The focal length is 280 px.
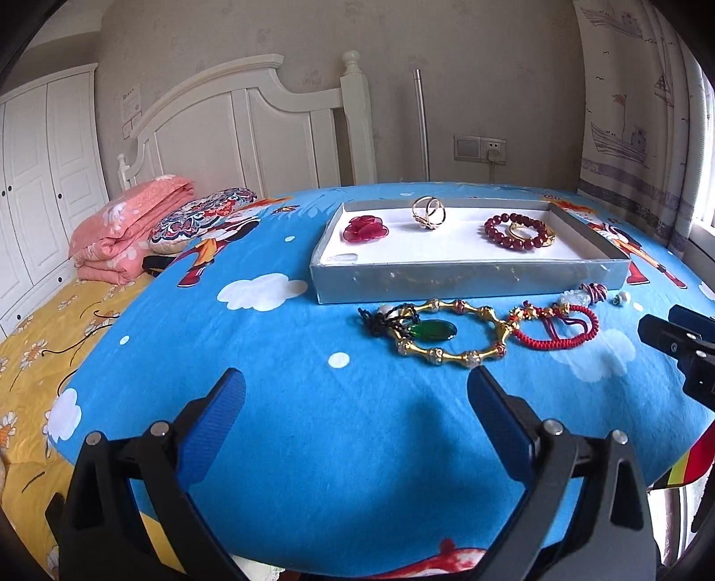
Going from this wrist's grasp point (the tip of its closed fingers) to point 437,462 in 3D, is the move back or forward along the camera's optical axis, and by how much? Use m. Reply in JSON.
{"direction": "back", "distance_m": 0.030}

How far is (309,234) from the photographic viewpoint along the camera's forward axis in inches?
13.38

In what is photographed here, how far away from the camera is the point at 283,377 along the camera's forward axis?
0.153 metres

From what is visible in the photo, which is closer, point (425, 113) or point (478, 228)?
point (478, 228)

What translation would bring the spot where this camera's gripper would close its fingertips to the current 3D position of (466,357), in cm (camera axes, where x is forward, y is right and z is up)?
(1.0, 6.0, 0.0)

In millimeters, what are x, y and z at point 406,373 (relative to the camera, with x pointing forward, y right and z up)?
(146, 28, -44)

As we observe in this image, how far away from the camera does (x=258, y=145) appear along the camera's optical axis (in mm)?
869

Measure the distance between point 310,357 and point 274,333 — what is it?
39 millimetres

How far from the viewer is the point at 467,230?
295 millimetres

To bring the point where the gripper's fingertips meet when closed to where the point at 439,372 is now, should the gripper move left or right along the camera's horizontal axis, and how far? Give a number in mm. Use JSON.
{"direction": "right", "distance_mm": 46}

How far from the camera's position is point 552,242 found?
0.251 m

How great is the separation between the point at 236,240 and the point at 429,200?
264 mm

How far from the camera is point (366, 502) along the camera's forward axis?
9.0 centimetres

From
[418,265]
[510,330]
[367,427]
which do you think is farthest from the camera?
[418,265]

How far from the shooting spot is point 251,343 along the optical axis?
17.9cm

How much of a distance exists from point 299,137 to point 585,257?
89.5 cm

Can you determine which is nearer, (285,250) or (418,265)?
(418,265)

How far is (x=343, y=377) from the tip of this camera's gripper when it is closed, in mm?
23

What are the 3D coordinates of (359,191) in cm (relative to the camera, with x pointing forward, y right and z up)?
(48.6, 0.6, 19.0)

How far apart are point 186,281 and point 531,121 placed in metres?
0.985

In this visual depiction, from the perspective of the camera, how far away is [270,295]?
228mm

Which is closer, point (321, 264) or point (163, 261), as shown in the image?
point (321, 264)

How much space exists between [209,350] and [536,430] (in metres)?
0.197

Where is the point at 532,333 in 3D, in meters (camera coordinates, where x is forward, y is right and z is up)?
(0.155, 0.116, -0.026)

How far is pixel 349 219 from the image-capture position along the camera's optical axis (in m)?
0.320

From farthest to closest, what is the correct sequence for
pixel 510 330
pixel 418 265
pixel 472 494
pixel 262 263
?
pixel 262 263 > pixel 418 265 > pixel 510 330 > pixel 472 494

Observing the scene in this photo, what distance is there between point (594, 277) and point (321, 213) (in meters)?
0.366
